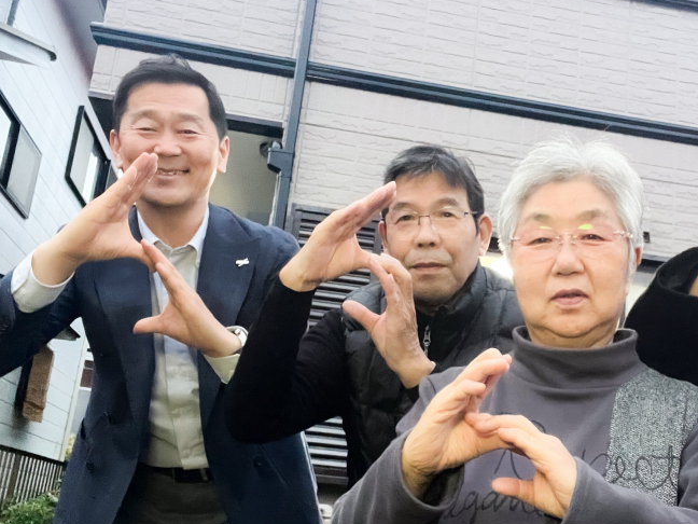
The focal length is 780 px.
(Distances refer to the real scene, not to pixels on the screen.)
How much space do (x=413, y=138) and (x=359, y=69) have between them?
516mm

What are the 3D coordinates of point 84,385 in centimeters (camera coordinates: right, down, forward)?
(-353, 168, 1099)

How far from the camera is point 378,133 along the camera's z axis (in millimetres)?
4608

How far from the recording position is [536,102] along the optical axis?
185 inches

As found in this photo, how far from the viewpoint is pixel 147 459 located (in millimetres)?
2029

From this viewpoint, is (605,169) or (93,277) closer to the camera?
(605,169)

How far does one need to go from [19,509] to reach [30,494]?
987mm

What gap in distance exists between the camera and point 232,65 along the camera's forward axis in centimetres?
468

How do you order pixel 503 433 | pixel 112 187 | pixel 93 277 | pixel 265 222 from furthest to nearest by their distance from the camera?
pixel 265 222 > pixel 93 277 > pixel 112 187 > pixel 503 433

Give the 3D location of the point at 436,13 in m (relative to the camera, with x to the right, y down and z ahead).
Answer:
(0.55, -1.52, 4.84)

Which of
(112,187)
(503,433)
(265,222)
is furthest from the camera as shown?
(265,222)

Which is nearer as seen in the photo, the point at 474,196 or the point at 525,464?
the point at 525,464

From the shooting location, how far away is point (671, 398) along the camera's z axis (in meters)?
1.11

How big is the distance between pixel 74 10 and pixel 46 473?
442cm

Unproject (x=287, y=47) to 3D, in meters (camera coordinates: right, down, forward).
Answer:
(-0.35, -1.24, 4.70)

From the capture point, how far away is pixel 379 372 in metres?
1.69

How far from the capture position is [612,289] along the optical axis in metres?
1.20

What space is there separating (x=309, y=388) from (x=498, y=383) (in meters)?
0.59

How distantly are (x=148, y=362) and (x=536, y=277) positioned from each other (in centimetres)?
110

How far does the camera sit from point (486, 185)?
4.63m

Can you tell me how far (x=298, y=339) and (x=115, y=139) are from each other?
0.80 meters

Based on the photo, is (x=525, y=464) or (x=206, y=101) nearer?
(x=525, y=464)

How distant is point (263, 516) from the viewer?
1.91 m
